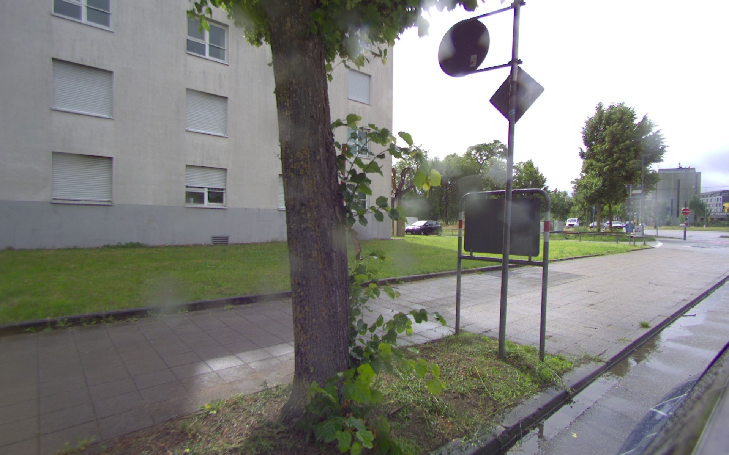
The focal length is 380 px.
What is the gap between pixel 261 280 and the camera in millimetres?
6918

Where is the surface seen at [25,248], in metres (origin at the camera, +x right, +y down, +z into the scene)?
(-9.48, 0.69, 10.70)

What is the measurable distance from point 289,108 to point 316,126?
8.3 inches

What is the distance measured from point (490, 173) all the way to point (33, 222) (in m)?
50.2

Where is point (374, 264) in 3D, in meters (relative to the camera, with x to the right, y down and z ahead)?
(0.37, 1.00, 9.60)

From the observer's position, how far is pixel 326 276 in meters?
7.73

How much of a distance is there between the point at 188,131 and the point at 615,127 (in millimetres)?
33923

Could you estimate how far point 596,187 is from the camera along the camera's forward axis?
32.3 meters

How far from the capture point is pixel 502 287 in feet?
25.7

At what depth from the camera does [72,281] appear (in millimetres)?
6267

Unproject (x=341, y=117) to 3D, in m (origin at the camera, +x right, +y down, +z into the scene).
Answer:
(-0.12, -0.66, 2.46)

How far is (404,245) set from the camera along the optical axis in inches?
574

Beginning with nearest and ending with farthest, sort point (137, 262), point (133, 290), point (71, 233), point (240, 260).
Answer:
point (133, 290)
point (137, 262)
point (240, 260)
point (71, 233)

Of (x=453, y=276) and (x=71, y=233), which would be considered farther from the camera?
(x=71, y=233)

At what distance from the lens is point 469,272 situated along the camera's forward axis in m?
9.50

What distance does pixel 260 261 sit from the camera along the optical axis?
971 cm

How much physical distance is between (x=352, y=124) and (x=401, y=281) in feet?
17.9

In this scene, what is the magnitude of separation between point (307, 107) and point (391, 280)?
5833mm

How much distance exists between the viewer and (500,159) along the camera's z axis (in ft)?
171

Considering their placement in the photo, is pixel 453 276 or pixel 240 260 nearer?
pixel 453 276

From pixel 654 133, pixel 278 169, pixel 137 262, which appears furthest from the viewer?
pixel 654 133

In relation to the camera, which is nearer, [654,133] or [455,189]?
[654,133]

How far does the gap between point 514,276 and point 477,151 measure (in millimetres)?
54305
